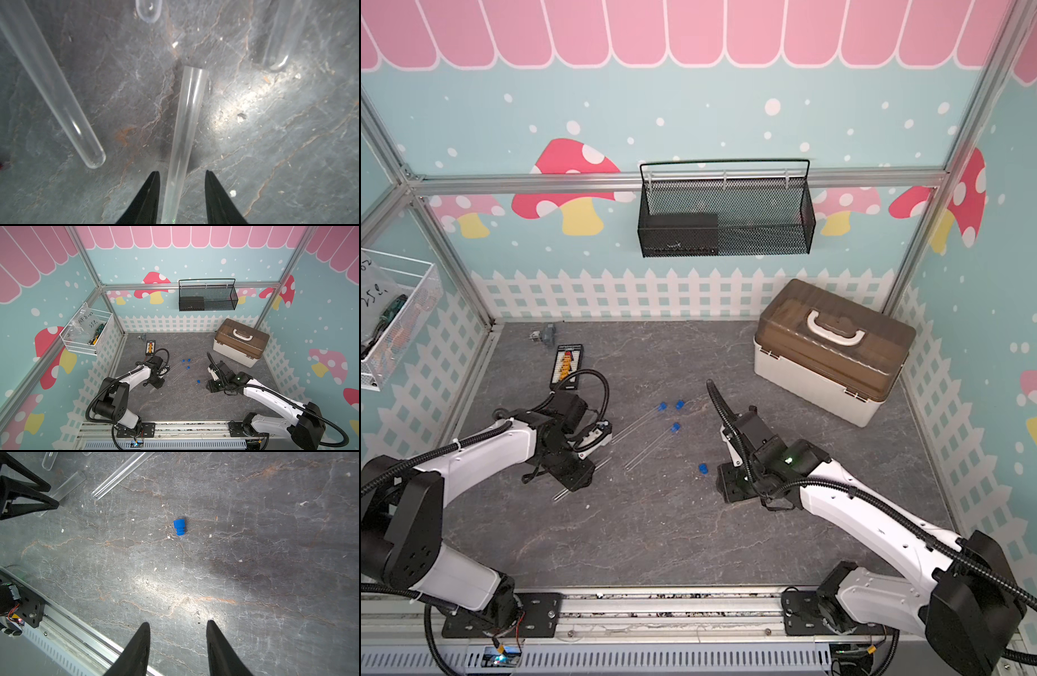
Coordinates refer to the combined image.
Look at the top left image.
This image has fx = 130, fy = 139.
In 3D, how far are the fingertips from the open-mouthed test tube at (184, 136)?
Something like 3.0 cm.

